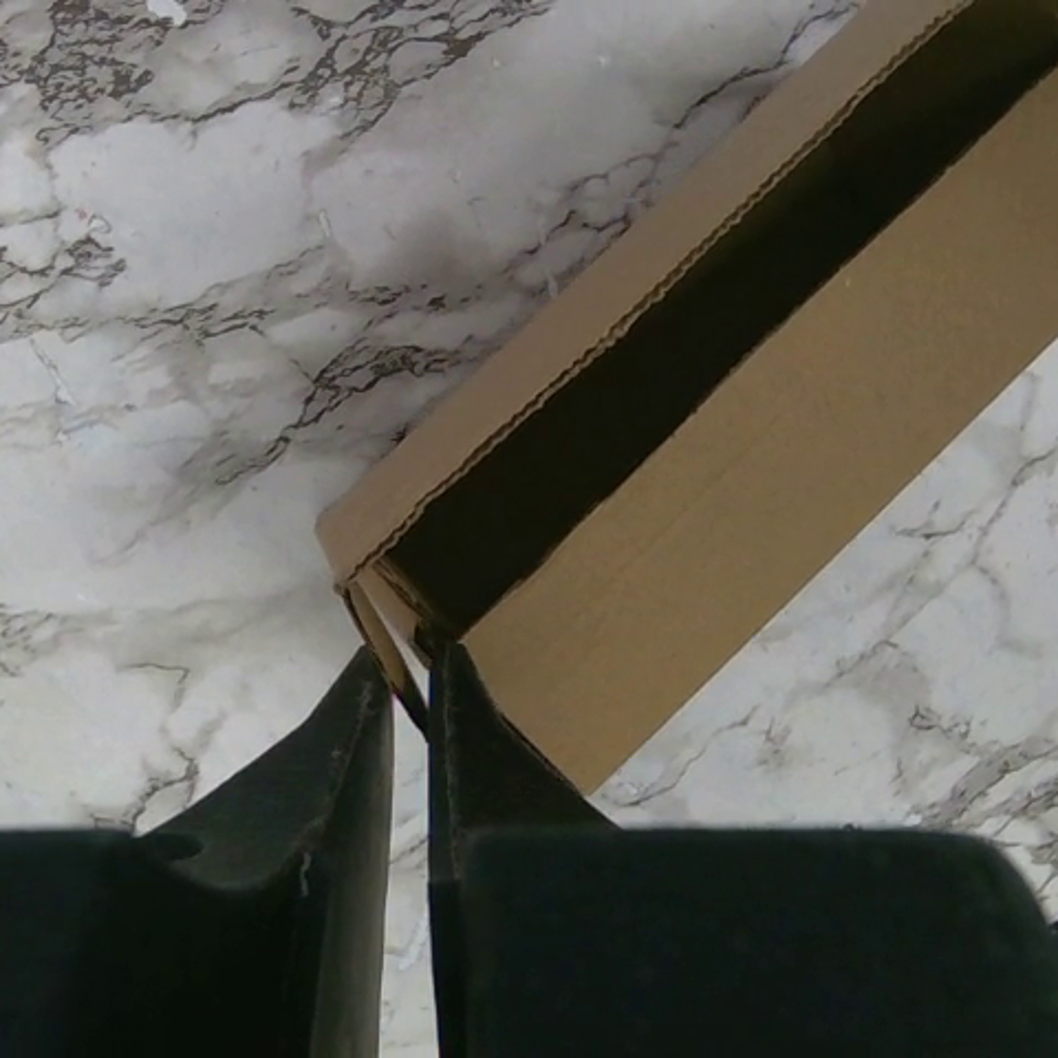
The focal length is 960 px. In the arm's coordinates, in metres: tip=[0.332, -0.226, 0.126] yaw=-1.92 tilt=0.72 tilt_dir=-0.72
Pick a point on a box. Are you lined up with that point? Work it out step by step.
Box: at (629, 486)
Where the gripper would land if lowered straight down: (375, 614)
Offset right in the picture ≈ 0.042 m
Offset up in the picture ≈ 0.024 m
Picture right, in the arm's axes = (cos(yaw), sin(yaw)) = (cos(-1.92), sin(-1.92)) = (-0.342, -0.940)
Picture up, in the arm's axes = (-sin(yaw), cos(yaw)) = (0.940, -0.342)
Move = offset right · picture right + offset up · picture up = 0.042 · (-0.342, -0.940) + 0.024 · (0.940, -0.342) = (0.008, -0.048) m
Target = tip + move = (0.332, -0.226) + (0.008, -0.048) = (0.340, -0.274) m
Distance to move = √(0.008² + (-0.048)²) = 0.049 m
Lined up (within 0.02 m)? 0.049 ≥ 0.02, so no
